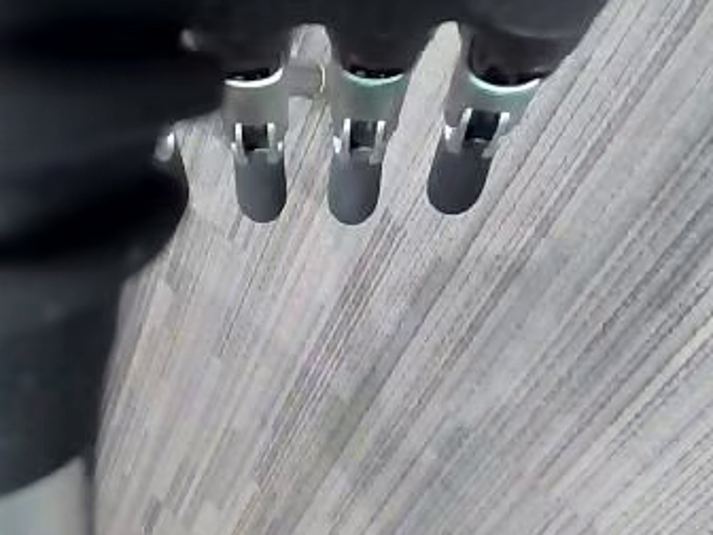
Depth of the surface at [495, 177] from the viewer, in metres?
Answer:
about 0.636 m
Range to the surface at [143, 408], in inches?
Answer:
about 36.9 in
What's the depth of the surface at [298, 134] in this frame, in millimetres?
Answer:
about 724 mm
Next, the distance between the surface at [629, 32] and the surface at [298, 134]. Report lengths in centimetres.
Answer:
about 31.8 cm
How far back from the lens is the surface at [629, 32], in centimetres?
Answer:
about 57.0 cm
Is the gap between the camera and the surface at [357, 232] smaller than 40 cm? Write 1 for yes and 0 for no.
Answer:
0
